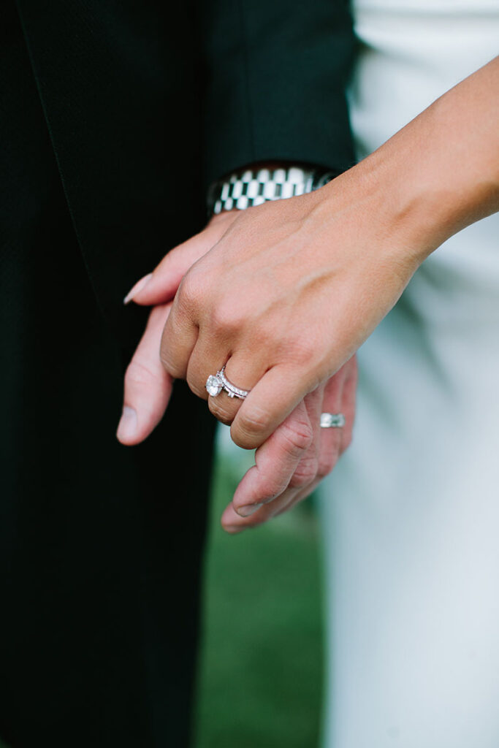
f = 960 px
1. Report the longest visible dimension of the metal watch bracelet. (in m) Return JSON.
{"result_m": 0.066}
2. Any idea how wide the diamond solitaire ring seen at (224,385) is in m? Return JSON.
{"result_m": 0.019}
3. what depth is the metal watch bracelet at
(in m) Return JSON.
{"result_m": 0.469}
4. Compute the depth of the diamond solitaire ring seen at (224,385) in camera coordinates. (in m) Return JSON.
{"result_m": 0.420}
